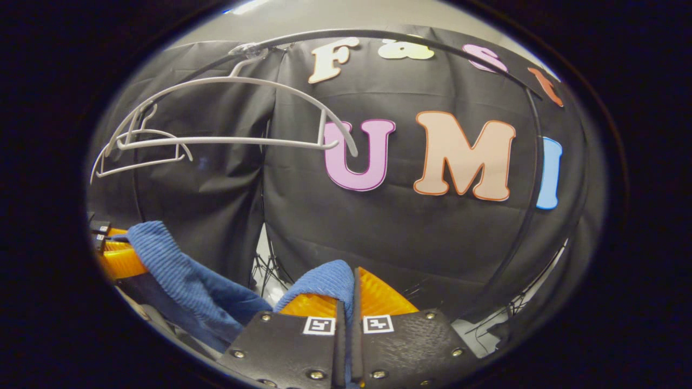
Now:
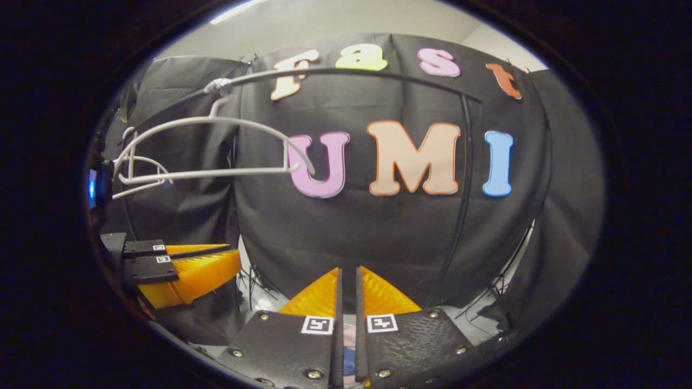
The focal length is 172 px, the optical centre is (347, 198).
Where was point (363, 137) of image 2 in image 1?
[410, 128]
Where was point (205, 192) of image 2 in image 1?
[231, 174]
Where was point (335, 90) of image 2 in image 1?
[381, 75]
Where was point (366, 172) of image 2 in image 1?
[410, 168]
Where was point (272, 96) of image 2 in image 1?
[310, 79]
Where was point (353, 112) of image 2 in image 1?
[400, 100]
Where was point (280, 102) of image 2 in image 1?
[318, 86]
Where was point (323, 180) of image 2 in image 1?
[361, 172]
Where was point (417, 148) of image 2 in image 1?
[471, 145]
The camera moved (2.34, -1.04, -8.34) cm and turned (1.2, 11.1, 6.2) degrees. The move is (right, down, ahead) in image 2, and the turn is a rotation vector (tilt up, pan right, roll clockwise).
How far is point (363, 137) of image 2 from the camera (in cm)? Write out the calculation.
In image 1: (410, 128)
Lens distortion: too large to triangulate
Estimated depth ~ 61.1 cm
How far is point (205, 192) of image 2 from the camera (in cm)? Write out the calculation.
In image 1: (231, 174)
Lens distortion: too large to triangulate
Estimated depth ~ 60.5 cm
